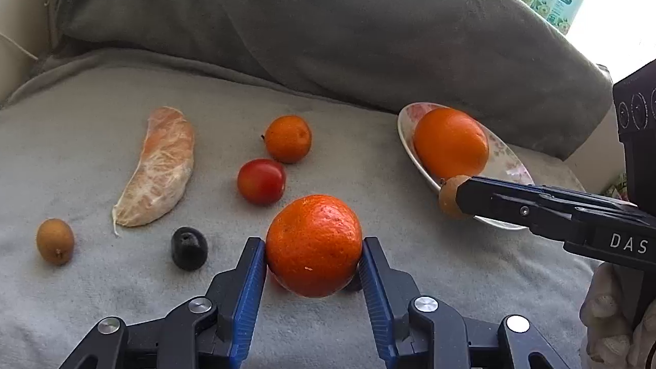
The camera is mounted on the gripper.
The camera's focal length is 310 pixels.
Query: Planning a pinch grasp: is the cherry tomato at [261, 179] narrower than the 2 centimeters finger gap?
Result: No.
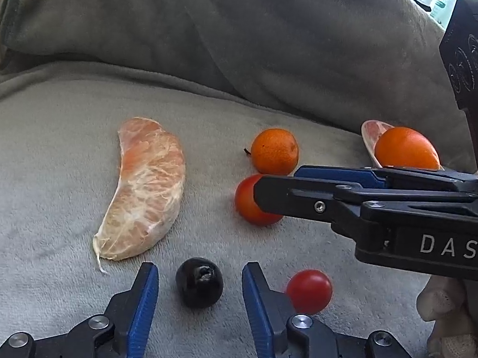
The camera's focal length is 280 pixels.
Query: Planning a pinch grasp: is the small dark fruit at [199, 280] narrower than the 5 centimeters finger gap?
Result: Yes.
